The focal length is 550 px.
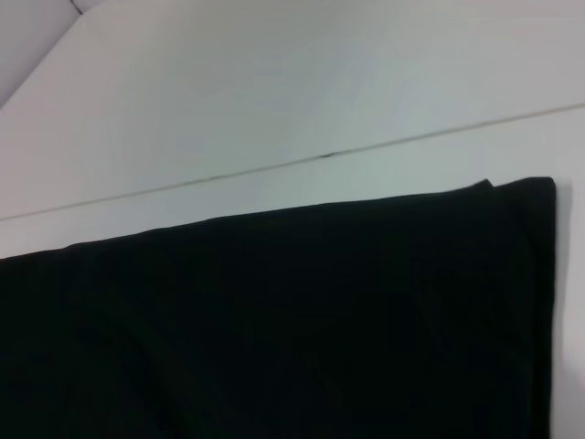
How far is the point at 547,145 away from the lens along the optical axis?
334 millimetres

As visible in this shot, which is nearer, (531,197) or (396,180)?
(531,197)

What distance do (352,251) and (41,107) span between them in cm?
70.3

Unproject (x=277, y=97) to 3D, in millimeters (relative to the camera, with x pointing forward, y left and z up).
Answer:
(534, 20, 119)

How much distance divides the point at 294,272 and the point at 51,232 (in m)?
0.33

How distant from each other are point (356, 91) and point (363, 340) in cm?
25.0

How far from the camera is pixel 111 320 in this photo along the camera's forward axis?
0.41m

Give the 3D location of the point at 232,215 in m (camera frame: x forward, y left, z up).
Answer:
(0.436, 0.051, 0.005)

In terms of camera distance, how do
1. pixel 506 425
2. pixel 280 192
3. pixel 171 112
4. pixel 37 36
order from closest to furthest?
pixel 506 425 < pixel 280 192 < pixel 171 112 < pixel 37 36

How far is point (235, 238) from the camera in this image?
411 mm

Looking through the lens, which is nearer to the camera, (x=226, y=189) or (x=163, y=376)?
(x=163, y=376)

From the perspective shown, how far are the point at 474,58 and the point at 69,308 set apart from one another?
0.37 meters

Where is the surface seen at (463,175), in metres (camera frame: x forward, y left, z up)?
(0.350, -0.104, 0.029)

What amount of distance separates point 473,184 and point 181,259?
0.717 ft

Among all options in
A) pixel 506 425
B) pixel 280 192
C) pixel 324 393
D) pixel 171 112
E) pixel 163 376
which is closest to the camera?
pixel 506 425

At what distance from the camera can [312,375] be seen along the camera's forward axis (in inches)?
11.67

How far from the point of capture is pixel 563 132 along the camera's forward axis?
335 mm

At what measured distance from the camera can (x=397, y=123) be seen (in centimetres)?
41.8

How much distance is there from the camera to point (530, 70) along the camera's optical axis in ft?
1.27

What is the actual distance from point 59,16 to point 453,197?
3.359 feet

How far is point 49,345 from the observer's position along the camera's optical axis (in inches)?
16.88

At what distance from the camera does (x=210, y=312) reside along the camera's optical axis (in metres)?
0.37

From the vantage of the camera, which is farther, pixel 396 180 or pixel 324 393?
pixel 396 180
